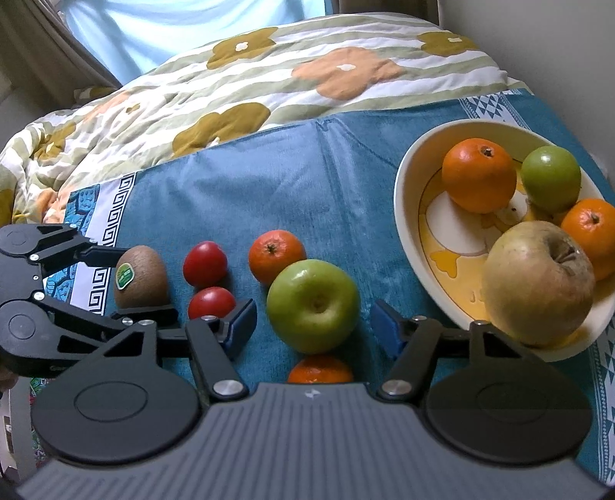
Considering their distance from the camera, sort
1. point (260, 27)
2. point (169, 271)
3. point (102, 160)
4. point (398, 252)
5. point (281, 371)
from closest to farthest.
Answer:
1. point (281, 371)
2. point (398, 252)
3. point (169, 271)
4. point (102, 160)
5. point (260, 27)

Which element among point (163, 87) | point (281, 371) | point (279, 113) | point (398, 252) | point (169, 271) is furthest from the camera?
point (163, 87)

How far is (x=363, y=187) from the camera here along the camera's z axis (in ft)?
0.746

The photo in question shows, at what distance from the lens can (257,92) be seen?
66.3cm

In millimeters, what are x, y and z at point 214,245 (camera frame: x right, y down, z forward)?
(-69, 6, 199)

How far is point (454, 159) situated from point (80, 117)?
1.321m

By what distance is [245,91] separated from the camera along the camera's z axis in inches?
26.64

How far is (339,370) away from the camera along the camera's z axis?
13.2 centimetres

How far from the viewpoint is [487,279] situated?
13.2 centimetres

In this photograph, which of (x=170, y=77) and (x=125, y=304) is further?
(x=170, y=77)

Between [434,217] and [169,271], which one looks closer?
[434,217]

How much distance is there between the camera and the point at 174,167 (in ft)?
0.936

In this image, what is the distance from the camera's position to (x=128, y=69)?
3.681 feet

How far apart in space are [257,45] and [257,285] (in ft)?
3.167

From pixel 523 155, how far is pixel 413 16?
1156mm

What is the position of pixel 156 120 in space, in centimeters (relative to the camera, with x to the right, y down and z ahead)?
(-46.6, -34.8, 72.4)

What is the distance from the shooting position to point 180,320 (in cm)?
19.2

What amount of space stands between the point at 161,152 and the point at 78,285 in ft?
1.670

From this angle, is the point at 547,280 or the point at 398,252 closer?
the point at 547,280

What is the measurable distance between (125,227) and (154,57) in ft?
4.632

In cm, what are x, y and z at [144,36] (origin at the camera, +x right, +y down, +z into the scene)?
(-84.5, -101.1, 100.3)

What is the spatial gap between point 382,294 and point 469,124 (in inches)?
6.37

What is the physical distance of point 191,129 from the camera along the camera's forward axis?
0.648m
